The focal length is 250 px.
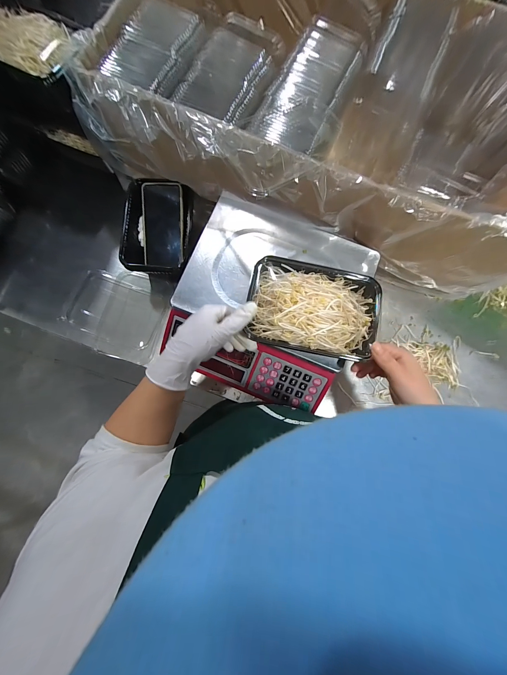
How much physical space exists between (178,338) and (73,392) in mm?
1179

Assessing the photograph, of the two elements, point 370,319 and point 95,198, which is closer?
point 370,319

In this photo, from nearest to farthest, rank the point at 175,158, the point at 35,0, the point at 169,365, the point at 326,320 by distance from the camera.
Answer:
the point at 169,365
the point at 326,320
the point at 175,158
the point at 35,0

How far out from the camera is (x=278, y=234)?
43.2cm

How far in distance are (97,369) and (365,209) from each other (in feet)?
4.339

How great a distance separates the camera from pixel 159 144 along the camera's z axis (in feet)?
1.188

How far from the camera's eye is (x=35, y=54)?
373 mm

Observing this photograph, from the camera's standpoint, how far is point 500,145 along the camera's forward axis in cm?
46.6

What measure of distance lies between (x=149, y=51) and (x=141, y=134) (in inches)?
5.76

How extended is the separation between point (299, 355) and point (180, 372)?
0.187 m

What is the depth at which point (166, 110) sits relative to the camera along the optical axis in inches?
13.49

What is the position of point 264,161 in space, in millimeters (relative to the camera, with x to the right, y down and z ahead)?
(15, -247, 354)

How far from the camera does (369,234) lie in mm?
423

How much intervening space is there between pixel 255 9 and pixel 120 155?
0.450 m

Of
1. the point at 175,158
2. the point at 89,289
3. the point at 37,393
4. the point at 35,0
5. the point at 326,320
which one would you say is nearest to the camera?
the point at 326,320

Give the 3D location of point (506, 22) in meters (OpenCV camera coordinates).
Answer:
(0.433, -0.540, 0.432)

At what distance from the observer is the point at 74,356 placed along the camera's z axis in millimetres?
1181

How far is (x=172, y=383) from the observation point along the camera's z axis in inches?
12.00

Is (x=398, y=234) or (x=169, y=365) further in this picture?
(x=398, y=234)

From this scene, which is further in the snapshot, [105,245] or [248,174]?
[105,245]

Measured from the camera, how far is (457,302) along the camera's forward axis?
531mm

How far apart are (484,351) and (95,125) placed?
0.802 metres

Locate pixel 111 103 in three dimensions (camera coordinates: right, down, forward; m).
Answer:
(-0.199, -0.329, 0.355)
